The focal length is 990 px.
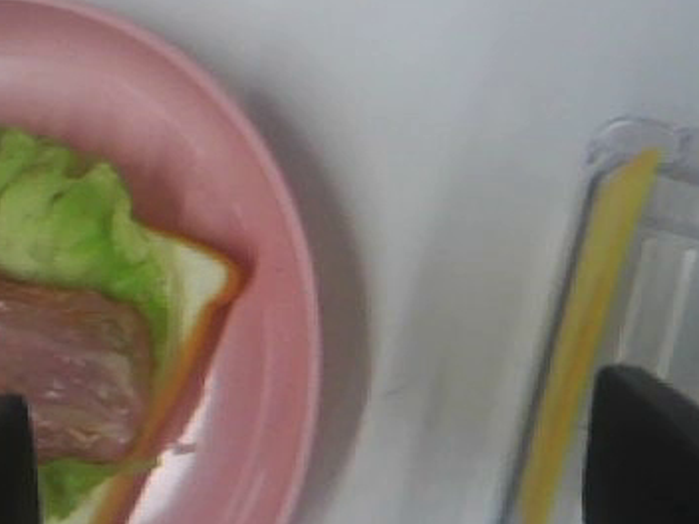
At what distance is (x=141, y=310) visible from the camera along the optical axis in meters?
0.260

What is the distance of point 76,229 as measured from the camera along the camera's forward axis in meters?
0.263

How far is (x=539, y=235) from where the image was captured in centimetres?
28.7

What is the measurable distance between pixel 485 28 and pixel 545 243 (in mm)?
65

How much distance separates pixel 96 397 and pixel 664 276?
0.158 m

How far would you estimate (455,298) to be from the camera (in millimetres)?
287

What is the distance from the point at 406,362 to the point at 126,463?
82mm

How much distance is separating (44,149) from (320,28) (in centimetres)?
8.9

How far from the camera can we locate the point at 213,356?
0.920ft

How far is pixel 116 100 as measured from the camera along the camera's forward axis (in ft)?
0.936

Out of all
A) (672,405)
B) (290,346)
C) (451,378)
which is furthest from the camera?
(451,378)

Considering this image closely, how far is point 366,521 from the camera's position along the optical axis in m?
0.283

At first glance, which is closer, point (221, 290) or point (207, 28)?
point (221, 290)

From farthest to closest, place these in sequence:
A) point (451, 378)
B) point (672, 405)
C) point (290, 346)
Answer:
point (451, 378) → point (290, 346) → point (672, 405)

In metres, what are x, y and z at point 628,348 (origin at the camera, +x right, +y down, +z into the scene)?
(0.077, 0.024, 0.283)

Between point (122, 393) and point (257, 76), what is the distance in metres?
0.103

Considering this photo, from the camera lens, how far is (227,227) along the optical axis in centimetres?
28.2

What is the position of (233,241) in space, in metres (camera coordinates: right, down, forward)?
(-0.033, -0.006, 0.281)

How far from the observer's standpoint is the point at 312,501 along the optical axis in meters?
0.284

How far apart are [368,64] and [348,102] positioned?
0.013 m

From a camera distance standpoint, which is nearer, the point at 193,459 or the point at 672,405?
the point at 672,405

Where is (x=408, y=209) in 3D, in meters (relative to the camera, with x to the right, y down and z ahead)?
(0.017, -0.015, 0.290)

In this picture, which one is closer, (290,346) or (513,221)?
(290,346)
